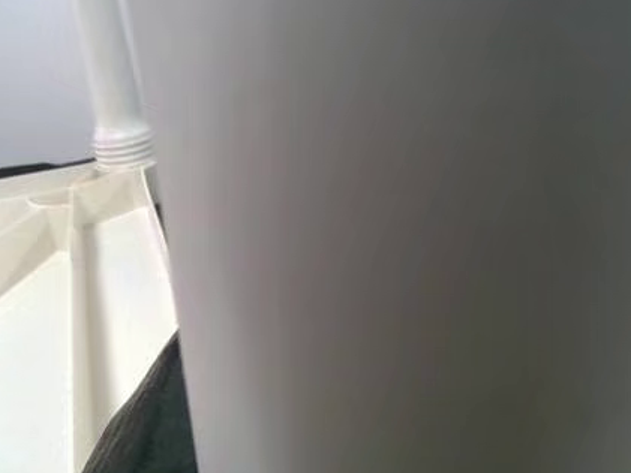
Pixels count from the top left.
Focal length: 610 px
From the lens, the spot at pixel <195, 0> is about 1.8 inches away.
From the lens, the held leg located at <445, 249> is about 1.8 inches away.
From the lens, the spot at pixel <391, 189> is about 1.7 inches away.
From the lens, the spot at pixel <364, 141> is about 1.7 inches away.
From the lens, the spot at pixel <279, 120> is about 1.8 inches away.
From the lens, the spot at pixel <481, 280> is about 1.8 inches away.
